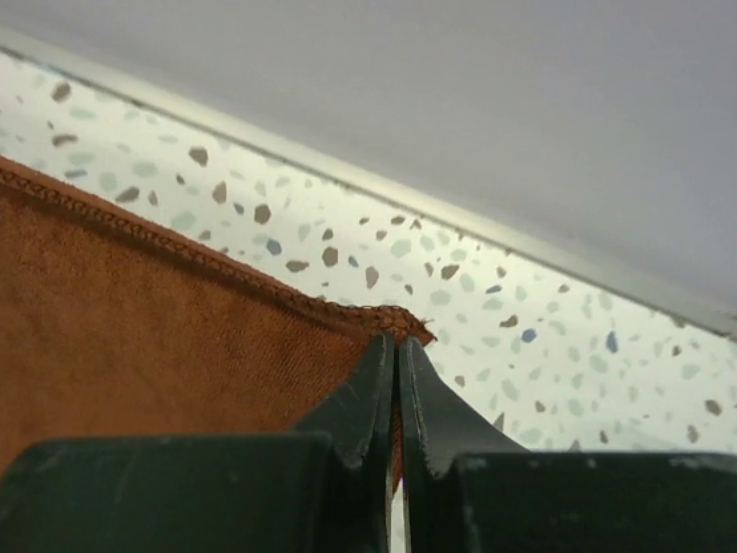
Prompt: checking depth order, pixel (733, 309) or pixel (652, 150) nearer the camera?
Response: pixel (652, 150)

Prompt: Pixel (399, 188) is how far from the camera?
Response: 50.9 centimetres

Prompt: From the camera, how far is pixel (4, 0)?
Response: 47.1 centimetres

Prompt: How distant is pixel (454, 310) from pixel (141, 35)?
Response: 35.8 centimetres

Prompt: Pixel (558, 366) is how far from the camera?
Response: 48.0 centimetres

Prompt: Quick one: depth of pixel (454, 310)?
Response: 47.7 centimetres

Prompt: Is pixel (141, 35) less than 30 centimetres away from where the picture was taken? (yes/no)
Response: no

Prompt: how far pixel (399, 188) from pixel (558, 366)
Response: 22.7 centimetres

